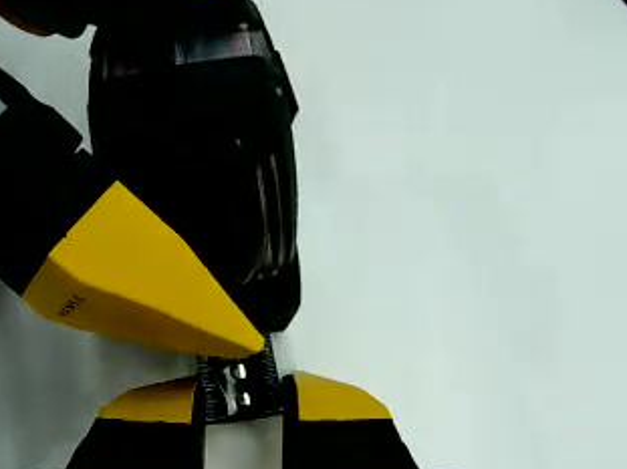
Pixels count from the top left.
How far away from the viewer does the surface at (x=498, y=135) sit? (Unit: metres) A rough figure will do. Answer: about 0.19 m
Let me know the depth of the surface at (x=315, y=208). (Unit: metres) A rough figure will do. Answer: about 0.17 m
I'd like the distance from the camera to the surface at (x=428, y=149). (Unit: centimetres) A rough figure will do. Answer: about 18 cm
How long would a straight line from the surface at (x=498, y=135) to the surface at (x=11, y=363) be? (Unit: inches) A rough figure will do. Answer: about 9 in
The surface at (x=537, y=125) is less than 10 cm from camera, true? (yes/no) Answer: no
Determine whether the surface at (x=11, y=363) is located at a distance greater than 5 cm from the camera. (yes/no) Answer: yes
